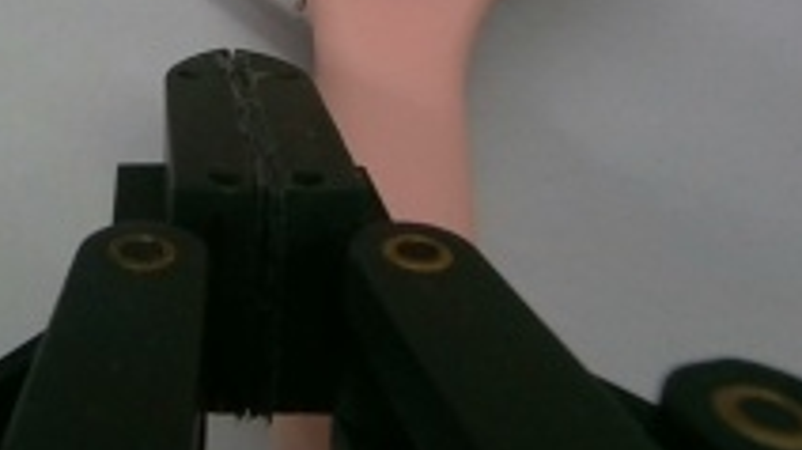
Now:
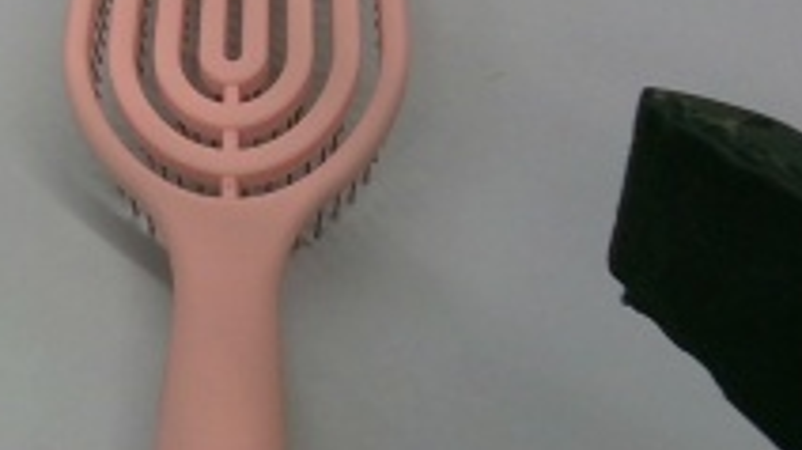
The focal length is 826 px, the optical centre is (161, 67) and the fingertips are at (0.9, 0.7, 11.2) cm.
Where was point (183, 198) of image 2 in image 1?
out of view
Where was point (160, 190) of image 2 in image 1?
out of view
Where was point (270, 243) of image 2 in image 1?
[465, 2]
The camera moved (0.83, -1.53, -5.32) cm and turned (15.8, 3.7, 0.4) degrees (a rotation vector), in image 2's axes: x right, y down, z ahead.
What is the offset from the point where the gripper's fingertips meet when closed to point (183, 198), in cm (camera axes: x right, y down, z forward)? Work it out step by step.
Match in image 1: out of view, so can't triangulate
Estimated depth ≈ 16.1 cm
Right of the camera = (x - centre x) · depth / focal length = (183 - 161) · 16.1 / 826 = 0.4 cm
Down from the camera = (y - centre y) · depth / focal length = (198 - 67) · 16.1 / 826 = 2.6 cm
Offset = (right, down, depth) - fingertips = (0.4, 2.6, 16.1) - (0.9, 0.7, 11.2) = (-0.5, 1.9, 4.9) cm
Between the fingers? no
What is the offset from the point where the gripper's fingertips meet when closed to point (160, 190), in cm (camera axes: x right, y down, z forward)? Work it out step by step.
Match in image 1: out of view, so can't triangulate
Estimated depth ≈ 16.2 cm
Right of the camera = (x - centre x) · depth / focal length = (160 - 161) · 16.2 / 826 = 0.0 cm
Down from the camera = (y - centre y) · depth / focal length = (190 - 67) · 16.2 / 826 = 2.4 cm
Offset = (right, down, depth) - fingertips = (0.0, 2.4, 16.2) - (0.9, 0.7, 11.2) = (-0.9, 1.7, 5.0) cm
Between the fingers? no
